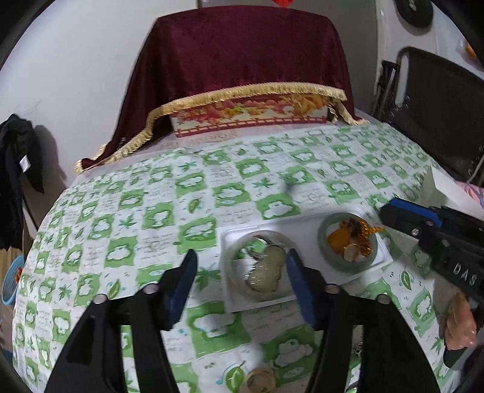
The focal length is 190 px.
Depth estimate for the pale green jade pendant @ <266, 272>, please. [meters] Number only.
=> 0.151
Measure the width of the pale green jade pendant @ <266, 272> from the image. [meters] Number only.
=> 0.024
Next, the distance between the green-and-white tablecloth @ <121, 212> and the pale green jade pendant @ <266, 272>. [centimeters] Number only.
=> 20.9
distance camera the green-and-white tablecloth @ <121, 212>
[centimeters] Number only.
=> 22.2
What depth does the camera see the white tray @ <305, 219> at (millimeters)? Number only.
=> 193
